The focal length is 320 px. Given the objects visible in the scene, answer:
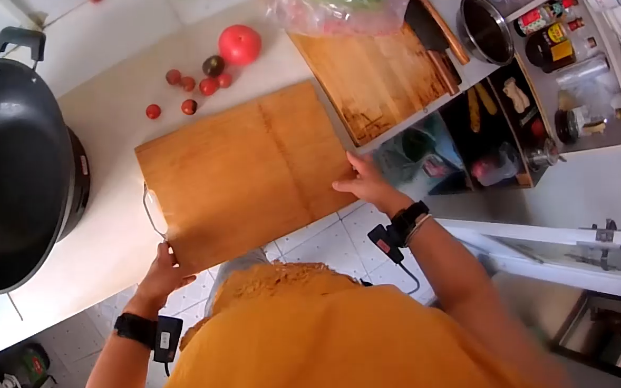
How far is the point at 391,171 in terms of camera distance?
1294mm

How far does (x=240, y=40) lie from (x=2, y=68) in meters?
0.41

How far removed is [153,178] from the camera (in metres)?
0.51

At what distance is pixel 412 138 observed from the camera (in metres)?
1.24

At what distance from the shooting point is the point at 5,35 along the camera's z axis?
26.1 centimetres

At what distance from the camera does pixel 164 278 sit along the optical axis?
1.408 ft

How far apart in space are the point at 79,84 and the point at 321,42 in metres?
0.51

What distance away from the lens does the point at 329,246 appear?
1385 millimetres

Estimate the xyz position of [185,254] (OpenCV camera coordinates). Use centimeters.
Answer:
(-20.6, 10.3, 50.7)

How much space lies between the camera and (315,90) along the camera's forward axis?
1.988ft

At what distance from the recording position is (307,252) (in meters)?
1.36

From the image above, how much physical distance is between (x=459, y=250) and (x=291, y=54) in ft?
1.53

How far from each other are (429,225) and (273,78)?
38.0 centimetres

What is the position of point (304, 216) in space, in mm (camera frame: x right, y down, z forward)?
(-11, 41, 582)

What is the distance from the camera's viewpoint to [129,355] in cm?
34.0

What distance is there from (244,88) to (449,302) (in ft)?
1.61

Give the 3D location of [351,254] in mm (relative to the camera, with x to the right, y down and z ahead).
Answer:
(185, 268, 1417)
